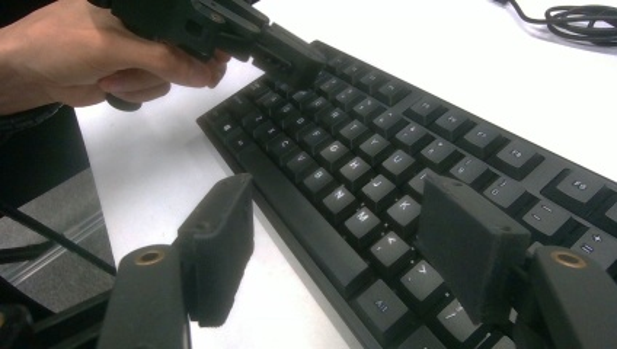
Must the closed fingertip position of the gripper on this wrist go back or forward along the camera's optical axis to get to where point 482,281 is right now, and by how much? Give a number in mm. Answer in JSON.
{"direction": "back", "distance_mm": 42}

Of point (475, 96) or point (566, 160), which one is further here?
point (475, 96)

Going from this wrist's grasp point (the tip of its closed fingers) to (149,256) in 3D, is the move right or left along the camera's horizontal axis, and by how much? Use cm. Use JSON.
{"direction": "left", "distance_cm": 4.3}

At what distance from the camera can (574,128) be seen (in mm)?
181

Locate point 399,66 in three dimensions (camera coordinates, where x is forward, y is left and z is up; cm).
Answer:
(25.9, -7.5, 8.9)

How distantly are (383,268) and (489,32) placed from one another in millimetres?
227

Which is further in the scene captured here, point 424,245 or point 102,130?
point 102,130

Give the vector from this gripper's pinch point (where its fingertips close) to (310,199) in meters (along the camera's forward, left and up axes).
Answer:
(0.066, 0.007, -0.008)

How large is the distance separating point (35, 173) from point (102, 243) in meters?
0.346

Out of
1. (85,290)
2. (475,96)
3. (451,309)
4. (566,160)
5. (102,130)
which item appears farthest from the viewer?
(85,290)

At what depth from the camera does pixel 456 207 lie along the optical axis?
80 millimetres

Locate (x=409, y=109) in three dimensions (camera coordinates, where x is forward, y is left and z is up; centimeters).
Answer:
(19.3, -6.2, 3.9)

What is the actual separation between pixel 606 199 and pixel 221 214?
0.512 ft

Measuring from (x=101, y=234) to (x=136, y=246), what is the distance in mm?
1102

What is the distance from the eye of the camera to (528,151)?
0.152m

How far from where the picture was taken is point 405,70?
0.253 m

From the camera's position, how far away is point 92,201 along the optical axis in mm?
1237

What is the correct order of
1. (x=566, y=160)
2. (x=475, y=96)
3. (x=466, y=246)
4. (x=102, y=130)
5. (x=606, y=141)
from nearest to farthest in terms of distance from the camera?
(x=466, y=246) < (x=566, y=160) < (x=606, y=141) < (x=475, y=96) < (x=102, y=130)

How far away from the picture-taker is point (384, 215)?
0.513ft

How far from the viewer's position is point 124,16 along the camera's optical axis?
0.169m

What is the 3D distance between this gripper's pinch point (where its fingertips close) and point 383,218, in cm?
5.5

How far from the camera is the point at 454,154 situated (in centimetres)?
16.5

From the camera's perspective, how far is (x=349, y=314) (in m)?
0.135

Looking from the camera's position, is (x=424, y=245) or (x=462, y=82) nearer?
(x=424, y=245)

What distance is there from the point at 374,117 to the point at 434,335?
127 millimetres

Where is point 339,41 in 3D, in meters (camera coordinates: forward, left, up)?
(0.306, -0.031, 0.129)
